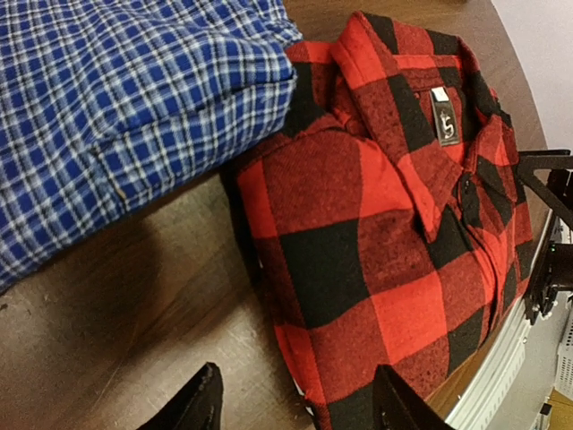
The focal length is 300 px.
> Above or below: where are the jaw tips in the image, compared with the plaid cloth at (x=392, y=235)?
below
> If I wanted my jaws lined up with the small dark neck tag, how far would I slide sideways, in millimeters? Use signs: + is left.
-91
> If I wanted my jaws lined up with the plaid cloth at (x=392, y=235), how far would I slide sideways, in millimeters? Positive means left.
-43
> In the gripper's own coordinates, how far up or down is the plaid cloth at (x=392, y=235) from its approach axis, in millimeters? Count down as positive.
-28
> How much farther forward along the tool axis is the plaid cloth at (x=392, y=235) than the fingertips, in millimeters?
55
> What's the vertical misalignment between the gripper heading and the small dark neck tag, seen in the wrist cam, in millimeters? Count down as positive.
-81
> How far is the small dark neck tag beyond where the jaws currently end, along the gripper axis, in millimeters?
113
